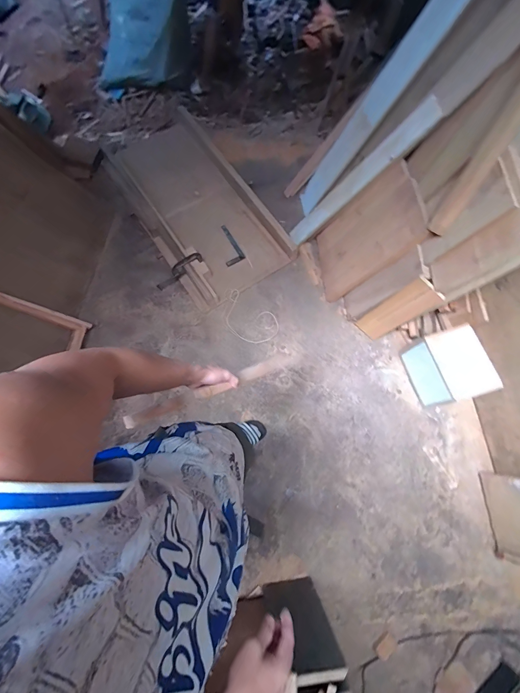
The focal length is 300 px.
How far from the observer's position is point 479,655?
1277 mm

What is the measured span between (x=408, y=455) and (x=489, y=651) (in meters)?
0.824

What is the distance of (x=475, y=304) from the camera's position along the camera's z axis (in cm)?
149.1

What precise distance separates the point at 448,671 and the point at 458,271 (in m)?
1.634

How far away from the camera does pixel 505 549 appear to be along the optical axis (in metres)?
1.286

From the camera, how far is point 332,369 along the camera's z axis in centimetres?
162.3

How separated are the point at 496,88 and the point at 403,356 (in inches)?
42.27

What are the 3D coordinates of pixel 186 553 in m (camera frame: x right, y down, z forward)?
(-0.066, 0.186, 0.274)

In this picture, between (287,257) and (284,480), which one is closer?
(284,480)

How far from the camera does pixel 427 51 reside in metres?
1.203

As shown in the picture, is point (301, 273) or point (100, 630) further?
point (301, 273)

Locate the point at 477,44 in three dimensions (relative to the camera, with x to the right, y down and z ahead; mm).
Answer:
(786, -1092, 1105)

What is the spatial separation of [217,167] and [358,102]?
889 millimetres

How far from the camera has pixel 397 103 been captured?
1.374 meters

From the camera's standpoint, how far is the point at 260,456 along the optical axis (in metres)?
1.478

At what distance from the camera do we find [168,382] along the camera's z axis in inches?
21.14

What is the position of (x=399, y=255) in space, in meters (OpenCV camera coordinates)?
(0.635, -0.414, 1.387)

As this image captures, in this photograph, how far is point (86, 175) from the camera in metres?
2.073

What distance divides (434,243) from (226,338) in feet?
3.413

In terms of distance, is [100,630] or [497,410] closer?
[100,630]

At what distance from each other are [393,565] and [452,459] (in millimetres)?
568
